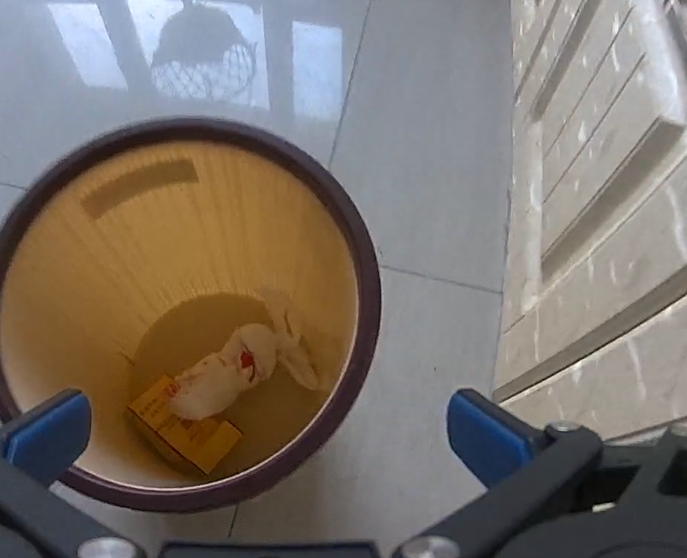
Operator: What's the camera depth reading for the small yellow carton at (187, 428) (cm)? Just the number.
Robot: 48.5
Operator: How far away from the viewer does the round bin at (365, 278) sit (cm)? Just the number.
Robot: 31.4
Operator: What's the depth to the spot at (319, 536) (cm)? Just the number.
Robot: 49.3
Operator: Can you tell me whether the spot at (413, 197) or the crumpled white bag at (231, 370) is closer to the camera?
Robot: crumpled white bag at (231, 370)
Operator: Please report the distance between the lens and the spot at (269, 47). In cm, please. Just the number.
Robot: 72.7
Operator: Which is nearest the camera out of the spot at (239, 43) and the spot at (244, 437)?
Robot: spot at (244, 437)
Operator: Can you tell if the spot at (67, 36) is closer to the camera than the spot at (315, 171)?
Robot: No.
